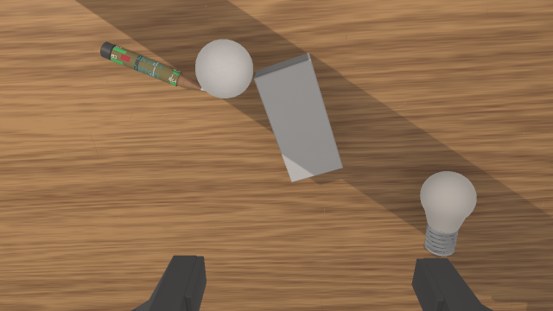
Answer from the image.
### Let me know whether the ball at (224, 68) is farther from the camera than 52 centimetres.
No.

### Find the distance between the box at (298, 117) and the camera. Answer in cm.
It's about 27.2 centimetres away.

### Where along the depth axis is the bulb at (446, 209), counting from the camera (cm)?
I'd say 28.9 centimetres.

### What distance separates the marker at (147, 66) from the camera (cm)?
The camera is 27.8 centimetres from the marker at (147, 66).

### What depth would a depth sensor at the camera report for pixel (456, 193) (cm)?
It's 28.6 centimetres away.

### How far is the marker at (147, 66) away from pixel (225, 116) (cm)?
approx 7.3 centimetres

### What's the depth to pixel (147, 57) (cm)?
Roughly 28.8 centimetres from the viewpoint.

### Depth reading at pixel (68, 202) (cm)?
That's 34.7 centimetres.

